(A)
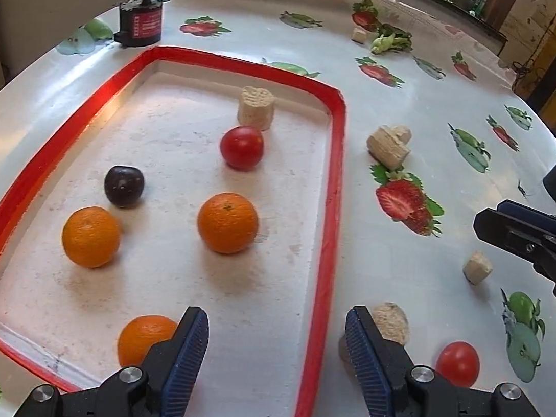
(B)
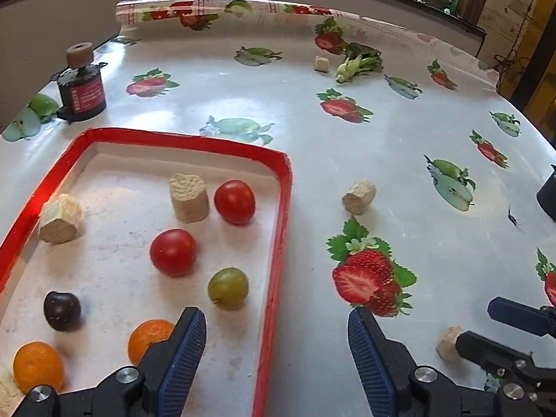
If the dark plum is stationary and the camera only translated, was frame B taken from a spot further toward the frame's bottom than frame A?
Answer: No
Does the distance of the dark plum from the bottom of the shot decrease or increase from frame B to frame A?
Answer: Increase
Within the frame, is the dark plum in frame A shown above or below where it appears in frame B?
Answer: Above
